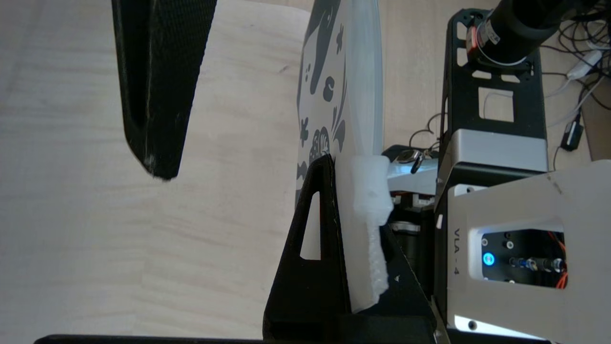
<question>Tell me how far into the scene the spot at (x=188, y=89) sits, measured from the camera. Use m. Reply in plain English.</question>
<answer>The z-distance from the camera to the spot at (x=188, y=89) is 0.074 m.</answer>
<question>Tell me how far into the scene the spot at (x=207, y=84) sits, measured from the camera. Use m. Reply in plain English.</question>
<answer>The z-distance from the camera to the spot at (x=207, y=84) is 0.270 m.</answer>
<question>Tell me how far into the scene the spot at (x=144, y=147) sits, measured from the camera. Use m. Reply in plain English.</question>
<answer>The z-distance from the camera to the spot at (x=144, y=147) is 0.071 m.</answer>
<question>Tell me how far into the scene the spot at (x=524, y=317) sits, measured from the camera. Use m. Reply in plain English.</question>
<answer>The z-distance from the camera to the spot at (x=524, y=317) is 0.287 m.</answer>
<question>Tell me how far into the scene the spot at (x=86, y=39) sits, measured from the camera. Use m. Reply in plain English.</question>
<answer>The z-distance from the camera to the spot at (x=86, y=39) is 0.266 m.</answer>
